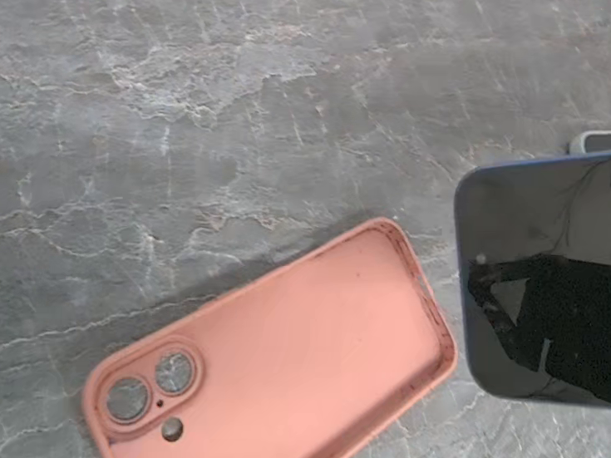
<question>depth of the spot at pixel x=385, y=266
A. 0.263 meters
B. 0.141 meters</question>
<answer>A</answer>
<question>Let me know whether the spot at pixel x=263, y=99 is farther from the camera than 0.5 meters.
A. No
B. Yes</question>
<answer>A</answer>
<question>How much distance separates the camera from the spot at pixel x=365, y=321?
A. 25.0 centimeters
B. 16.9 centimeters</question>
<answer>A</answer>
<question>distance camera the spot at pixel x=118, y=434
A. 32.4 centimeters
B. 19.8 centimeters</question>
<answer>B</answer>
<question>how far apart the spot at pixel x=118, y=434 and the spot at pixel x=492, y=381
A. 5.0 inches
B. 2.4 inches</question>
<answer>A</answer>
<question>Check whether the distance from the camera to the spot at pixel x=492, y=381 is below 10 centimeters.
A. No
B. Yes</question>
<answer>A</answer>
